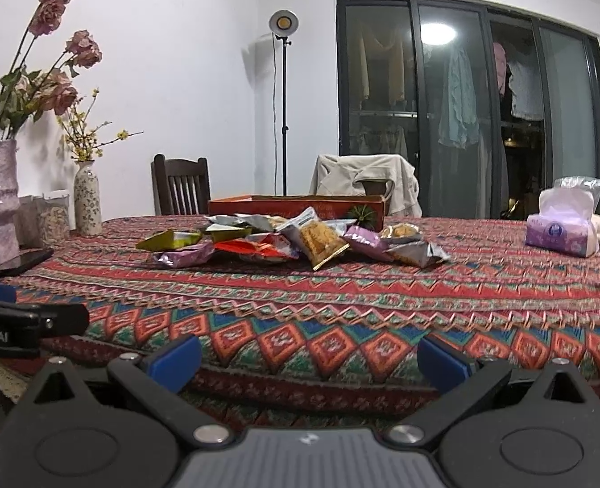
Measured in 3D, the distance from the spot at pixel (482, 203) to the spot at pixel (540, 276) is 246.8 centimetres.
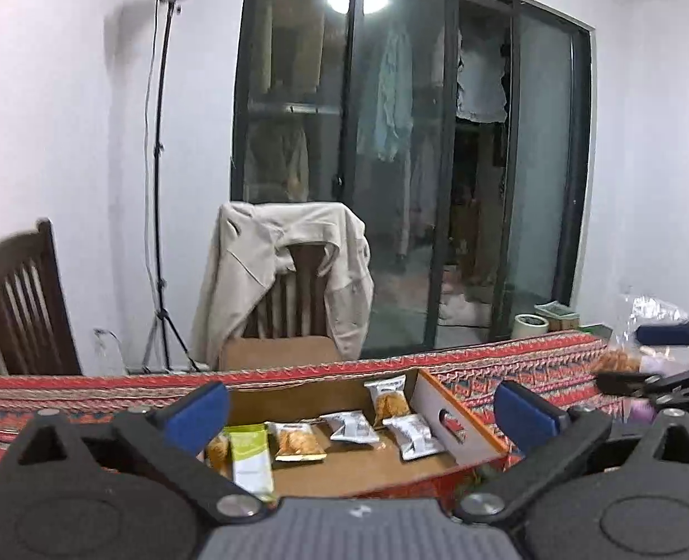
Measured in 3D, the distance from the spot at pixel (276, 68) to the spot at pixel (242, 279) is 124.5 centimetres.
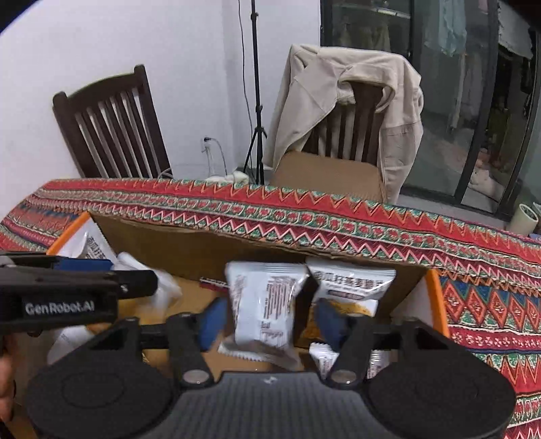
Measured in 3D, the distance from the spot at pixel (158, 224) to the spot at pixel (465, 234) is 36.8 centimetres.
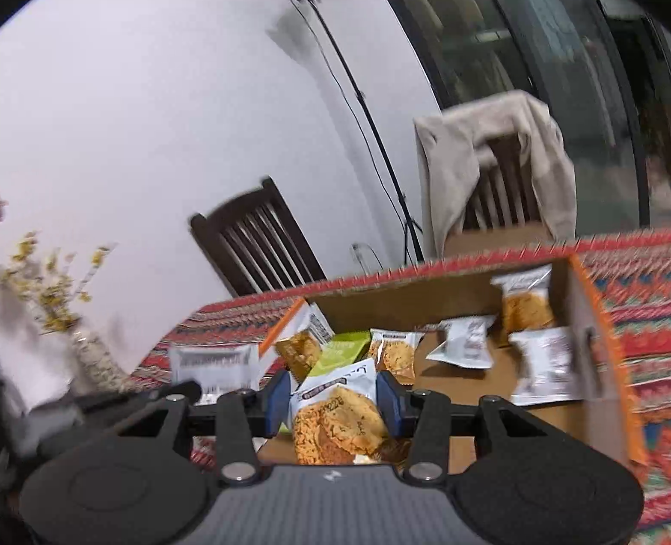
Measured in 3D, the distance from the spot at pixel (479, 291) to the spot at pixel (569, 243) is 22.2 centimetres.
